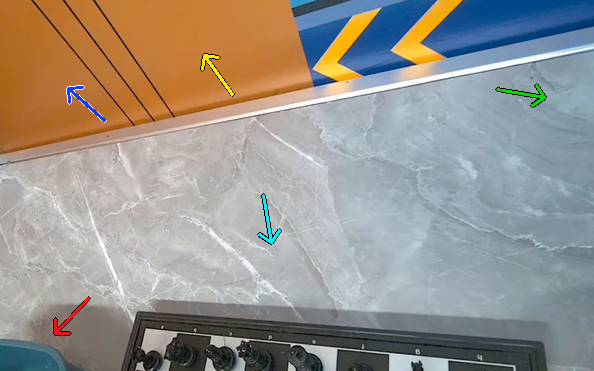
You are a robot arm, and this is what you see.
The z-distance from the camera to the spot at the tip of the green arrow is 39 cm.
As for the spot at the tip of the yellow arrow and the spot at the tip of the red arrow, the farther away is the spot at the tip of the yellow arrow.
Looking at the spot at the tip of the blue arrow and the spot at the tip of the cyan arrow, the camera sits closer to the spot at the tip of the cyan arrow.
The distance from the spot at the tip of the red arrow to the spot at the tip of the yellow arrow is 35 cm.
